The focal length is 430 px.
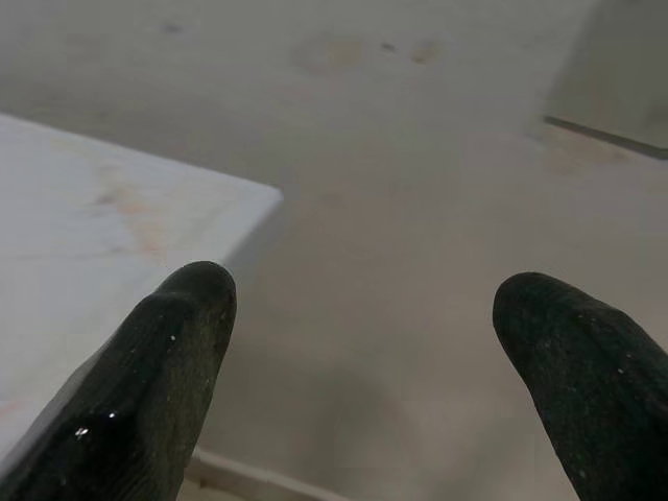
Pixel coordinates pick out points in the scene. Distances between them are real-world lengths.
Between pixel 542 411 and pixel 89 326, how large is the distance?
0.23 meters

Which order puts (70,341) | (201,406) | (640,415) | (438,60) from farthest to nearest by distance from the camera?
(438,60) > (70,341) > (201,406) > (640,415)

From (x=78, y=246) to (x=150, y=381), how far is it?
27.5 centimetres

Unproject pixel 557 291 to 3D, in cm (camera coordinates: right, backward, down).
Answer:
(4.4, -8.6, 0.9)

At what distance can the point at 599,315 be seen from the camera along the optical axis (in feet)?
0.24

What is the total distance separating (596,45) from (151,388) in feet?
1.57

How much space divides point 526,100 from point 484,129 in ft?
0.16

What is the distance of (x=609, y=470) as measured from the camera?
0.07 metres

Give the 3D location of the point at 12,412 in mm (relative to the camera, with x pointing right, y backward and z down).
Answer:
(-145, -188, 73)

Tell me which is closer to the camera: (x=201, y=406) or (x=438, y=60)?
(x=201, y=406)

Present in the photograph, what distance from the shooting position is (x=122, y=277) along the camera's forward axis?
272 millimetres

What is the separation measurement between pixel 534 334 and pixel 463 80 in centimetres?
40.5

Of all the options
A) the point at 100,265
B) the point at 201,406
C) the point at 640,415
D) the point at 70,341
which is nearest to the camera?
the point at 640,415

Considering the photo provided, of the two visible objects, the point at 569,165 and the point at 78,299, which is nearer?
the point at 78,299

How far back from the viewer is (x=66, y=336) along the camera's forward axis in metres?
0.23

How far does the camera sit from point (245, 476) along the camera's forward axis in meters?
0.86

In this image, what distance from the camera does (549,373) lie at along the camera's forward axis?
0.08m

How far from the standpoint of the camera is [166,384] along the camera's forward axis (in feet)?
0.21

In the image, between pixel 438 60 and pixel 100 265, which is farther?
pixel 438 60

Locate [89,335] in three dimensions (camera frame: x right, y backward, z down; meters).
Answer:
(-0.136, -0.230, 0.047)

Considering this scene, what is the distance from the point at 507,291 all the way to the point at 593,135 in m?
0.42

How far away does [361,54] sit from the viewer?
442 millimetres

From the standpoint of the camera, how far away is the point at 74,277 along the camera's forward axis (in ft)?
0.87
